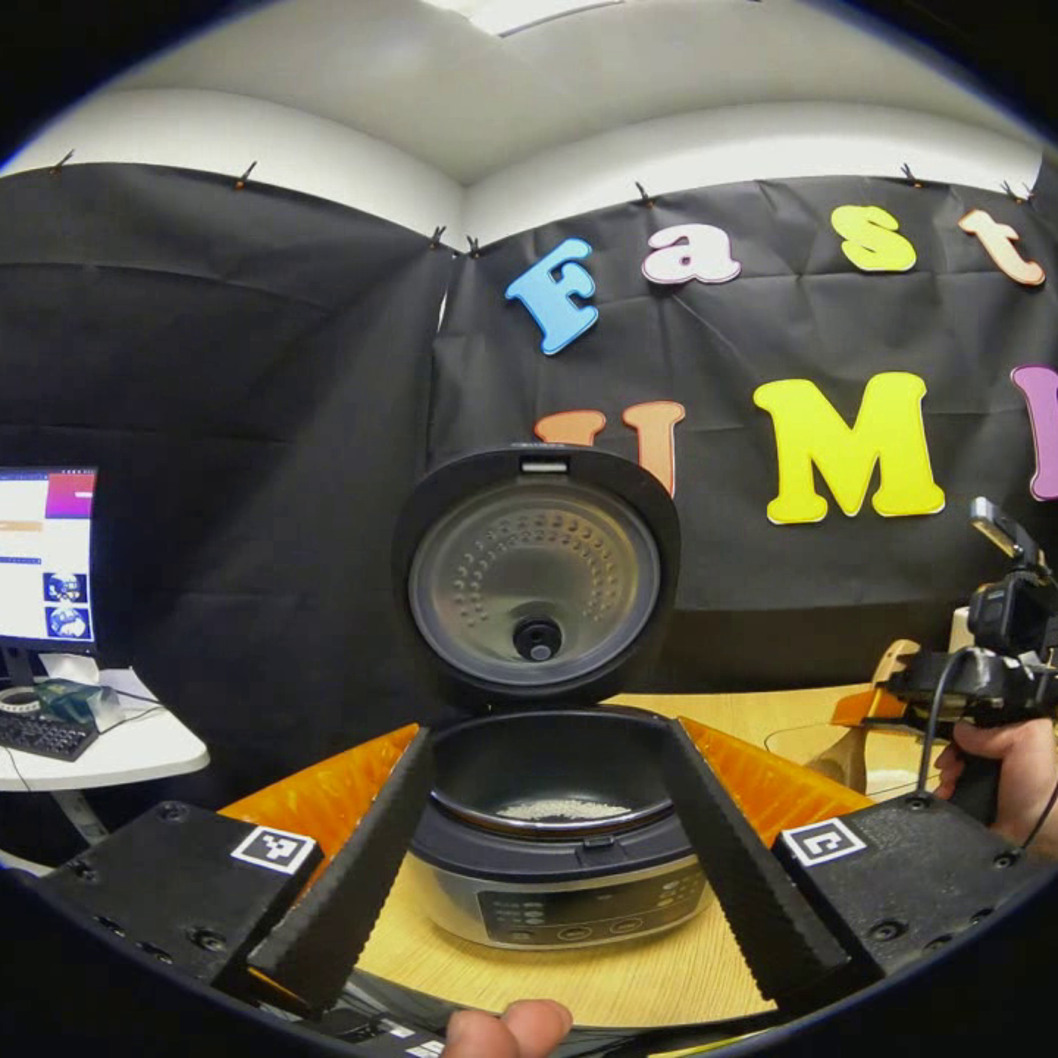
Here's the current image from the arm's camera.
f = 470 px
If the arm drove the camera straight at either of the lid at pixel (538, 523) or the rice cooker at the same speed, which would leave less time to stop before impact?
the rice cooker
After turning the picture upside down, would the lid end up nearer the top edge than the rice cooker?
no
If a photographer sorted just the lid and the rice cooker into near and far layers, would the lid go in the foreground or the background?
the background
